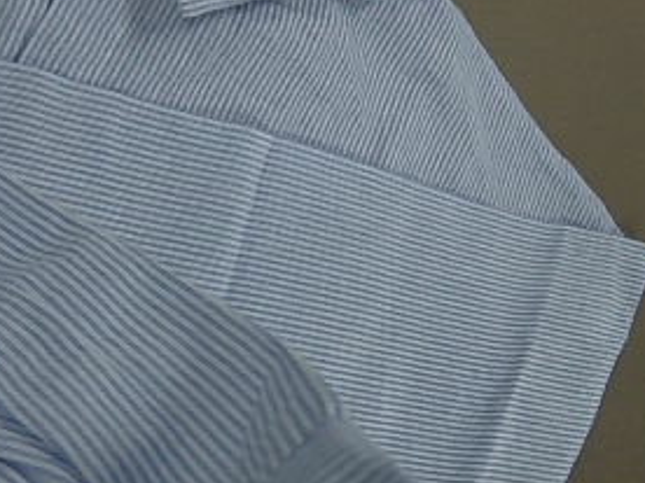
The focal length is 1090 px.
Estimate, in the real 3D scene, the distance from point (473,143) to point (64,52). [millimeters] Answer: I'd say 170 mm.
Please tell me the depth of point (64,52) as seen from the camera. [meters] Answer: 0.347 m.
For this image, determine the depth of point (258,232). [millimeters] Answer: Its depth is about 383 mm.
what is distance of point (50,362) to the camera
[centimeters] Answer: 30.3 cm from the camera.
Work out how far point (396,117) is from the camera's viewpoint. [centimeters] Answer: Roughly 42.0 cm from the viewpoint.
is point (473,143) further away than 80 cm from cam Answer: No
